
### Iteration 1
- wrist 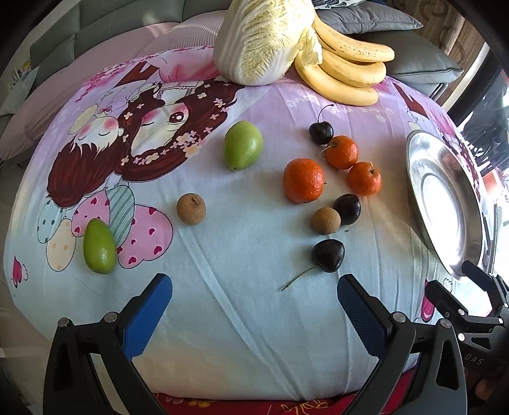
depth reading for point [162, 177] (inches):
7.2
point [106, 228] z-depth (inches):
5.8
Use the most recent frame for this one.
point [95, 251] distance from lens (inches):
5.1

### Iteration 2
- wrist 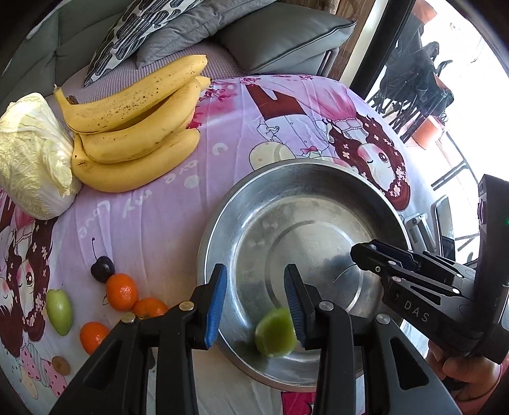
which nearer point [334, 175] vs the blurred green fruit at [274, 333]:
blurred green fruit at [274, 333]

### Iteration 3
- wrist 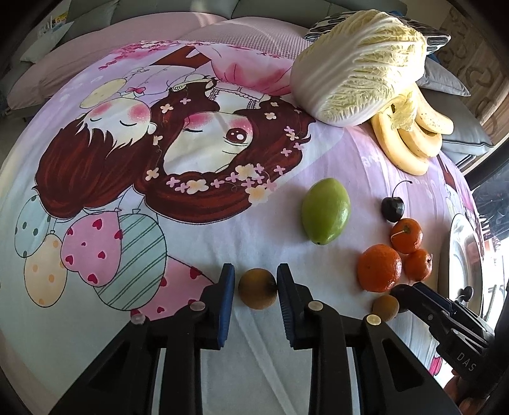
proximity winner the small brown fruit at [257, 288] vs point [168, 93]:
small brown fruit at [257, 288]
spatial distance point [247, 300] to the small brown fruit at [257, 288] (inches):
0.4
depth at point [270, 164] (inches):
6.5
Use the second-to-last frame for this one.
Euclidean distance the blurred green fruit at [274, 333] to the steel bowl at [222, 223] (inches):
4.0

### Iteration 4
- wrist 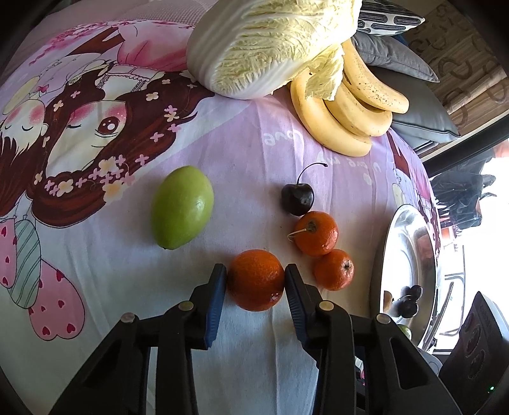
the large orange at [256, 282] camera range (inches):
4.3

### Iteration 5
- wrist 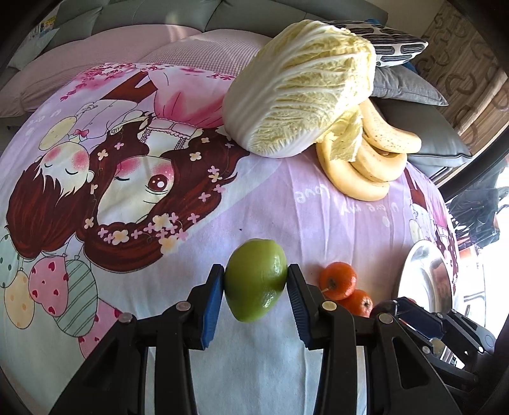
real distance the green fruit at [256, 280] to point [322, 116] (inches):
5.3
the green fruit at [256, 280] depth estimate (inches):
4.1
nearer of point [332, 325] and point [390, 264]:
point [332, 325]
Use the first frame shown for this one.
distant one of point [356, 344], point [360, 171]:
point [360, 171]

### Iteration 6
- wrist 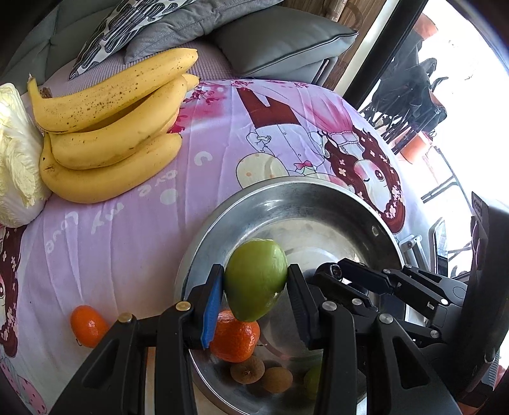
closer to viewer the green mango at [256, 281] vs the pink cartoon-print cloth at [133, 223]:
green mango
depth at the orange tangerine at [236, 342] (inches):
4.3
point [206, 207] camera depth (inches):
6.9
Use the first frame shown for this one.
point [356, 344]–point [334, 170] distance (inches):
7.0
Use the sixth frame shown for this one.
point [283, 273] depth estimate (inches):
4.4
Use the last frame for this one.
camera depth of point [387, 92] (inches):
26.3
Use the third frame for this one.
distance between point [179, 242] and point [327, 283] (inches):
4.5
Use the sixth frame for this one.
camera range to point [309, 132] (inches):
10.5
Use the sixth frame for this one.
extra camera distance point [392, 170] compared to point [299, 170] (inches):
2.4
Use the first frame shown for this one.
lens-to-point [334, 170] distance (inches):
7.6
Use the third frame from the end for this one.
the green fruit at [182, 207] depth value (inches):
4.2
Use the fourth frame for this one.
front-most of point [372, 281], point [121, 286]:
point [121, 286]
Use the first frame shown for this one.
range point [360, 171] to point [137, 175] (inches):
9.2
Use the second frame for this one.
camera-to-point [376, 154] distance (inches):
10.4
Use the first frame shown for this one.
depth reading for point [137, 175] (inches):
7.2
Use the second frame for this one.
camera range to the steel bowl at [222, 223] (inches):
6.7
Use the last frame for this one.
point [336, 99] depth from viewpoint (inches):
13.8
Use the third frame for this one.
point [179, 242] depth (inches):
5.0
